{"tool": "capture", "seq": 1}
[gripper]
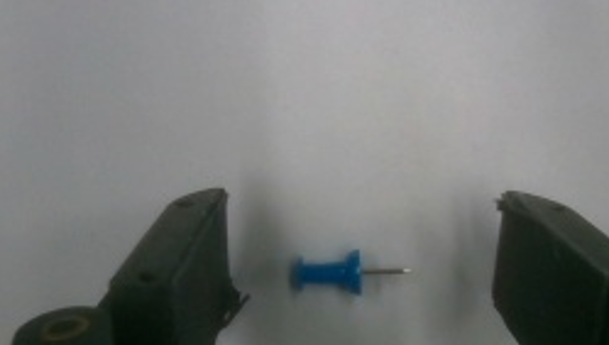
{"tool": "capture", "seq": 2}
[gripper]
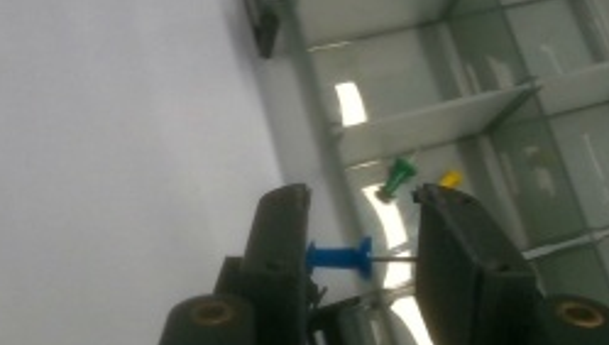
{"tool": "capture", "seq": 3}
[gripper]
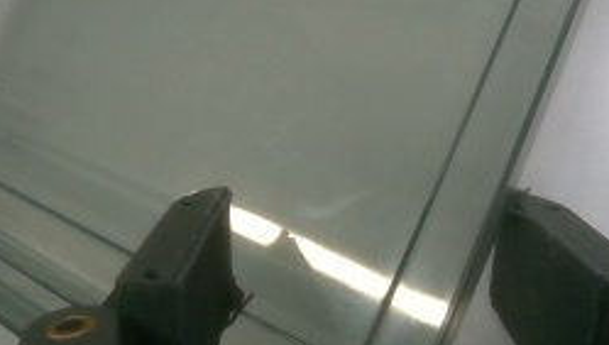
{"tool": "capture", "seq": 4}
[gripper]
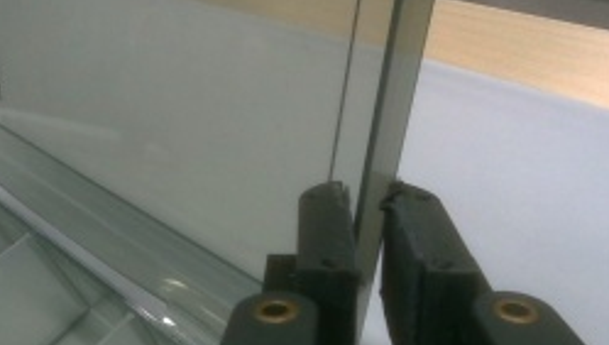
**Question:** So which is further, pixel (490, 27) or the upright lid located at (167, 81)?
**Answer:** Pixel (490, 27) is deeper.

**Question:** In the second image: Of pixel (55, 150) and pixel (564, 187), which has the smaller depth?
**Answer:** That's pixel (564, 187).

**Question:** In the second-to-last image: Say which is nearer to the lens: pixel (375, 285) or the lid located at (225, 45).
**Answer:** Pixel (375, 285) is closer.

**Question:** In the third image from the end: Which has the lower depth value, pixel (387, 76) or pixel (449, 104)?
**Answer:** It looks like pixel (449, 104) is nearer.

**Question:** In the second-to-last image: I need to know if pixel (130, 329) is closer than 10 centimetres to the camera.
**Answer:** Yes.

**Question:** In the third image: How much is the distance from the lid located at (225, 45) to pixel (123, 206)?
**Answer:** 5.5 centimetres or so.

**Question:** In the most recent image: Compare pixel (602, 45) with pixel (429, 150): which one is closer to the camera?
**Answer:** Going with pixel (429, 150).

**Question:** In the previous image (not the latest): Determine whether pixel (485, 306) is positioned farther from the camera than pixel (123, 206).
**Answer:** No.

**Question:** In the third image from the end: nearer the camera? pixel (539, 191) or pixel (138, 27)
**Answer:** pixel (539, 191)

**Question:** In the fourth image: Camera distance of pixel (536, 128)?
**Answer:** About 21.8 centimetres from the camera.

